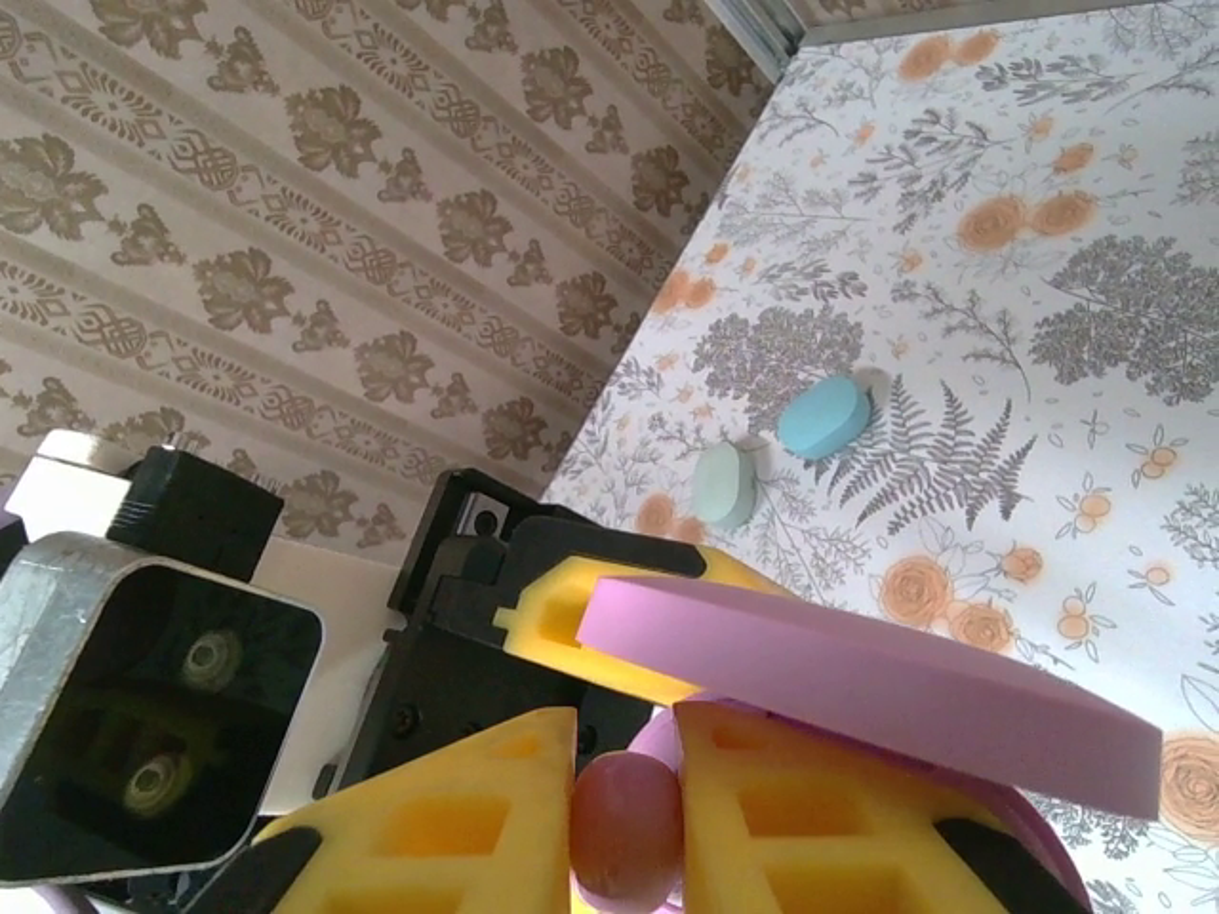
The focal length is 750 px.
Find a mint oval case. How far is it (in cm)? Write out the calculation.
Pixel: (724, 486)
Edges: (724, 440), (724, 530)
Apparent span = 530 - 440 = 90 px
Real span ~ 6.3 cm
Depth = focal length * real span / apparent span = 750 * 6.3 / 90 = 52.5 cm
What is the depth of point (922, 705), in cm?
6.1
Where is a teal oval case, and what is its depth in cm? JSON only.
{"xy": [823, 417], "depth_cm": 47.1}
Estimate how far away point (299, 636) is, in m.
0.12
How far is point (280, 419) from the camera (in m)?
0.62
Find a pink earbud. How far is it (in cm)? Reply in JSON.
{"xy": [627, 831], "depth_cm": 7.9}
